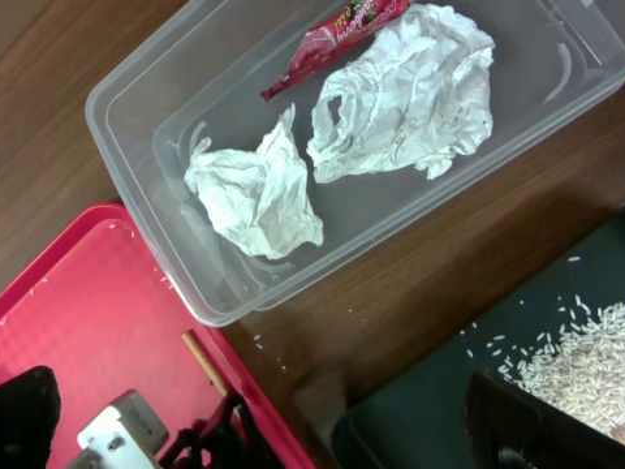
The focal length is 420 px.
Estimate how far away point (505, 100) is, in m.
0.299
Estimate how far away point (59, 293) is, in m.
0.415
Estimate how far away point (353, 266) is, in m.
0.332
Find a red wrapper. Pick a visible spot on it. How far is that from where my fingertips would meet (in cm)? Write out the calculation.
Where the fingertips would meet: at (259, 388), depth ≈ 9.5 cm
Red wrapper: at (335, 34), depth ≈ 31.5 cm
Ahead = object depth - fingertip depth = 31.5 - 9.5 = 22.0 cm
Right of the fingertips ≈ 5.6 cm
Down from the fingertips ≈ -18.4 cm
Total distance = √(ahead² + right² + down²) = √(22.0² + 5.6² + (-18.4)²) = 29.2 cm
